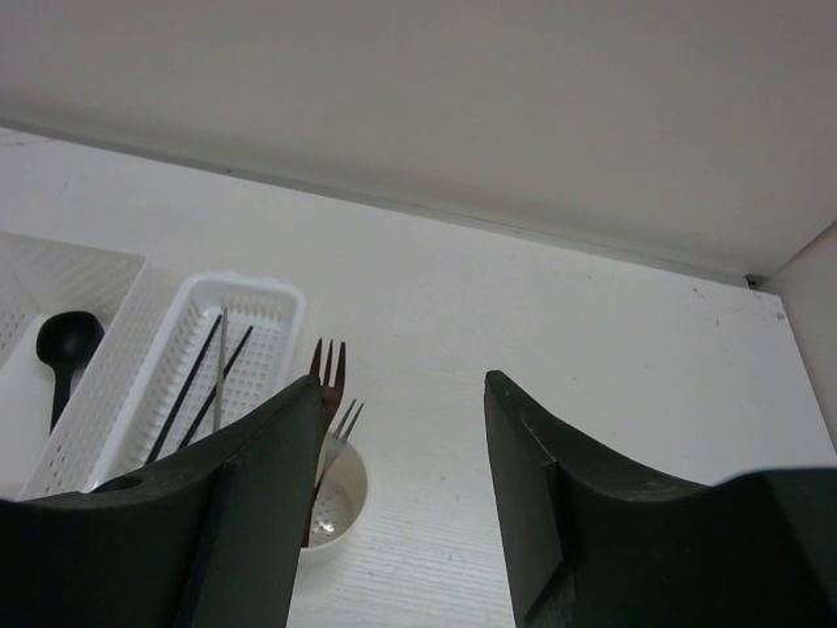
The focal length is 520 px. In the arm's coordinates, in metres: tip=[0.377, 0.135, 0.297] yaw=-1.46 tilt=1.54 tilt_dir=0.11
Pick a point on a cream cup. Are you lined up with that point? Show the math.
Cream cup: at (338, 517)
Going straight down, the gripper lands at: (355, 580)
Offset right in the image ≈ -0.016 m
Offset up in the image ≈ 0.041 m
Image right, in the arm's axes = (cos(yaw), sin(yaw)) = (cos(-1.46), sin(-1.46)) = (0.111, -0.994)
Image up, in the arm's axes = (-sin(yaw), cos(yaw)) = (0.994, 0.111)
Move = offset right × image right + offset up × image up = -0.016 × (0.111, -0.994) + 0.041 × (0.994, 0.111) = (0.039, 0.020) m
New position = tip + move = (0.377, 0.135) + (0.039, 0.020) = (0.416, 0.155) m
Length of the move = √(0.039² + 0.020²) = 0.044 m
Lined up (within 0.02 m)? 0.044 ≥ 0.02, so no
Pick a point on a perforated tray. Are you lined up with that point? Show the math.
Perforated tray: at (268, 304)
Going straight down, the gripper lands at: (355, 580)
Offset right in the image ≈ -0.094 m
Offset up in the image ≈ 0.214 m
Image right, in the arm's axes = (cos(yaw), sin(yaw)) = (cos(-1.46), sin(-1.46)) = (0.111, -0.994)
Image up, in the arm's axes = (-sin(yaw), cos(yaw)) = (0.994, 0.111)
Move = offset right × image right + offset up × image up = -0.094 × (0.111, -0.994) + 0.214 × (0.994, 0.111) = (0.202, 0.117) m
New position = tip + move = (0.377, 0.135) + (0.202, 0.117) = (0.579, 0.252) m
Length of the move = √(0.202² + 0.117²) = 0.233 m
Lined up (within 0.02 m)? 0.233 ≥ 0.02, so no
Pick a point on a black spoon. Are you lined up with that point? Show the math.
Black spoon: at (66, 343)
Going straight down, the gripper lands at: (355, 580)
Offset right in the image ≈ -0.238 m
Offset up in the image ≈ 0.152 m
Image right, in the arm's axes = (cos(yaw), sin(yaw)) = (cos(-1.46), sin(-1.46)) = (0.111, -0.994)
Image up, in the arm's axes = (-sin(yaw), cos(yaw)) = (0.994, 0.111)
Move = offset right × image right + offset up × image up = -0.238 × (0.111, -0.994) + 0.152 × (0.994, 0.111) = (0.125, 0.253) m
New position = tip + move = (0.377, 0.135) + (0.125, 0.253) = (0.502, 0.388) m
Length of the move = √(0.125² + 0.253²) = 0.282 m
Lined up (within 0.02 m)? 0.282 ≥ 0.02, so no
